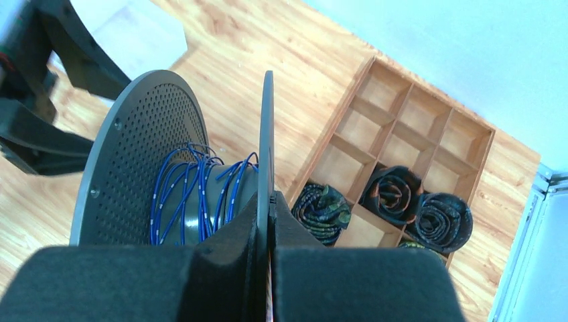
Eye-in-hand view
Give me the range from the camera to the point at column 410, row 166. Answer in a sentence. -> The range from the camera to the point at column 410, row 166 is 52.1 cm.
Next: the point at column 37, row 68 or the point at column 286, row 106, which is closer to the camera? Answer in a sentence. -> Checking the point at column 37, row 68 against the point at column 286, row 106, the one with less depth is the point at column 37, row 68.
Is it the case that the point at column 320, row 308 is closer to the camera than the point at column 557, row 176? Answer yes or no. -> Yes
Length of the straight line joining the point at column 320, row 308 and the point at column 335, row 177? Answer in a sentence. -> The distance of the point at column 320, row 308 from the point at column 335, row 177 is about 47.4 cm.
Please give distance of the point at column 410, row 166 from the point at column 37, row 68. Answer in a sentence. -> A straight line from the point at column 410, row 166 to the point at column 37, row 68 would be 52.3 cm long.
How much distance separates the camera from the point at column 335, row 177? Answer in a sentence. -> Along the camera's viewing axis, the point at column 335, row 177 is 49.5 cm out.
i need the depth for the point at column 336, row 112
Answer in a sentence. -> From the viewpoint of this photo, the point at column 336, row 112 is 53.2 cm away.
How distant is the point at column 557, row 176 from the point at column 286, row 106? Answer in a sentence. -> The Euclidean distance from the point at column 286, row 106 to the point at column 557, row 176 measures 57.2 cm.
